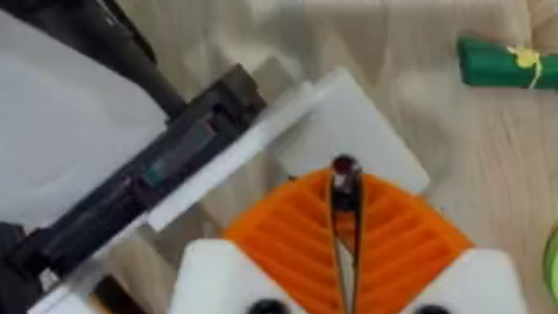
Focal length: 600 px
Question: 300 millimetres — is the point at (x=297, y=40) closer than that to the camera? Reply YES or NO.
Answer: NO

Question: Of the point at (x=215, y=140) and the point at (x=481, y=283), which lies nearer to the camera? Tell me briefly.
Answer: The point at (x=481, y=283) sits closer.

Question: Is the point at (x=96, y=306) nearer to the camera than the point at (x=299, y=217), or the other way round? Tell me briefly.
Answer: the point at (x=299, y=217)

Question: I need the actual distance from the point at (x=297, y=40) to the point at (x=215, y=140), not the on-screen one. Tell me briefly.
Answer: About 200 millimetres, straight-line.

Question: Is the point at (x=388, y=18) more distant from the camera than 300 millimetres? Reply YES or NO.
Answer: YES

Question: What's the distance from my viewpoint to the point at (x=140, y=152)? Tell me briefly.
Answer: 203 millimetres from the camera.

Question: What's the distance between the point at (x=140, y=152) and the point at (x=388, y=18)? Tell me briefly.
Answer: 228 millimetres or so.

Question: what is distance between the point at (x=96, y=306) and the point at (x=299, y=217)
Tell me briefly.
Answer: Straight line: 123 millimetres.

